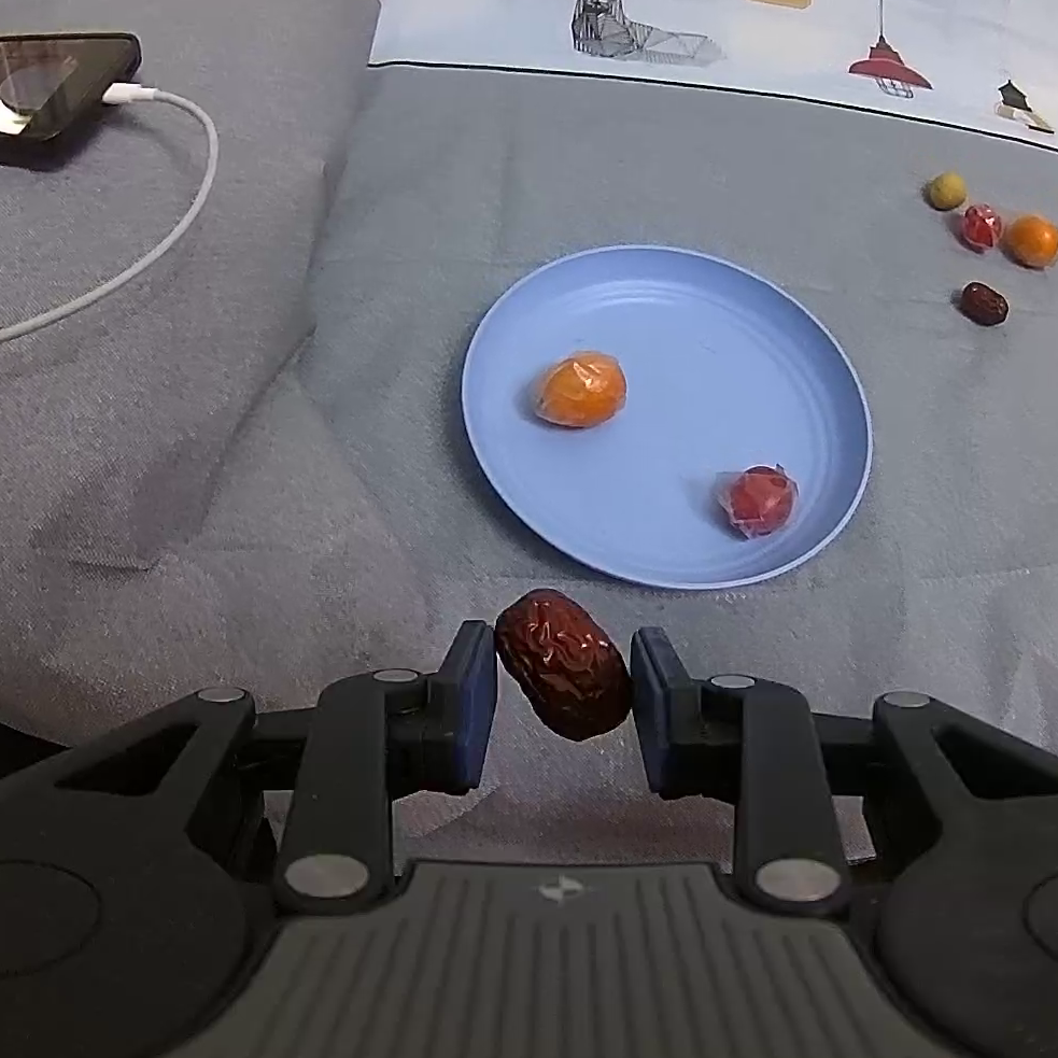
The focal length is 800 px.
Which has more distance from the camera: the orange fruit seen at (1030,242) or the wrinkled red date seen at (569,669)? The orange fruit is farther.
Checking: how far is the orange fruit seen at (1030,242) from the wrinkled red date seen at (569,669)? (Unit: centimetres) Somewhere around 50.1 cm.
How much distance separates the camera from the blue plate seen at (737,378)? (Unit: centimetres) That's 40.4 cm.
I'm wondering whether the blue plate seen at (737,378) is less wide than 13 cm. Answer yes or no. no
